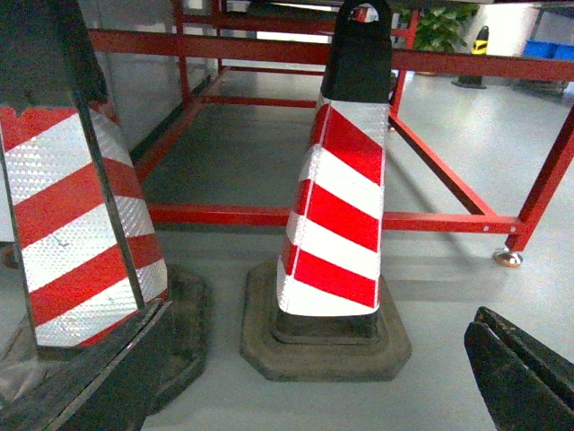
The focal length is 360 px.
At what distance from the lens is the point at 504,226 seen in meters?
1.017

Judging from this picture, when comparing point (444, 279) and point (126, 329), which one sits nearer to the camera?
point (126, 329)

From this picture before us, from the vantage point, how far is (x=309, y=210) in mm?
636

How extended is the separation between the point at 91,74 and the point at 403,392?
0.746 meters

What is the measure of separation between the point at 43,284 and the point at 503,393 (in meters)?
0.634

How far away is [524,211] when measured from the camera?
1024 millimetres

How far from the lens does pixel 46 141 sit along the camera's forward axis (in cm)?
47.1

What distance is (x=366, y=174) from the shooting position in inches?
24.20

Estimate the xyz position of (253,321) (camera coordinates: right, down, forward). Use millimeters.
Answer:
(-89, 209, 789)

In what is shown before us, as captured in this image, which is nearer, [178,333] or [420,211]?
[178,333]

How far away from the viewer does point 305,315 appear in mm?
722

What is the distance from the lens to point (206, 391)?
680mm

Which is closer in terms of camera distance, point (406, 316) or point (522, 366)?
point (522, 366)

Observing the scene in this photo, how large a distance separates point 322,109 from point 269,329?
0.458 metres

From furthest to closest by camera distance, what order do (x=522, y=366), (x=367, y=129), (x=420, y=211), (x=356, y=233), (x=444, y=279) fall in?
(x=420, y=211) → (x=444, y=279) → (x=356, y=233) → (x=367, y=129) → (x=522, y=366)

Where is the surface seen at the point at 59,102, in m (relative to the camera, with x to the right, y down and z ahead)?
(-0.298, -0.158, 0.455)

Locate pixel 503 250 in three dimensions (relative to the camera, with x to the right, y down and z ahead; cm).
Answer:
(65.0, 7.3, 111.2)

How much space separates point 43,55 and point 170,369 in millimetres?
493

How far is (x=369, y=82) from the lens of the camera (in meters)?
0.556

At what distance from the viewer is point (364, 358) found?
730mm

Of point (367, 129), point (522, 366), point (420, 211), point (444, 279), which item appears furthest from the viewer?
point (420, 211)

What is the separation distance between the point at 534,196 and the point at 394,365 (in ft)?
2.115

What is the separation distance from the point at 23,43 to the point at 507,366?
553mm
